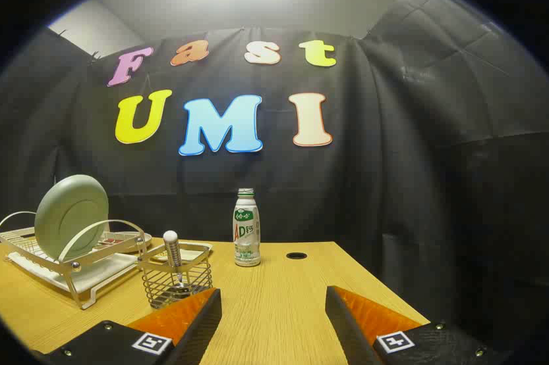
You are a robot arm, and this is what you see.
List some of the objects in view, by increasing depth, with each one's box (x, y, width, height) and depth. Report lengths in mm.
- white green bottle: [233, 188, 28, 78], 468 mm
- yellow letter U: [115, 89, 57, 55], 771 mm
- blue letter M: [179, 95, 84, 61], 814 mm

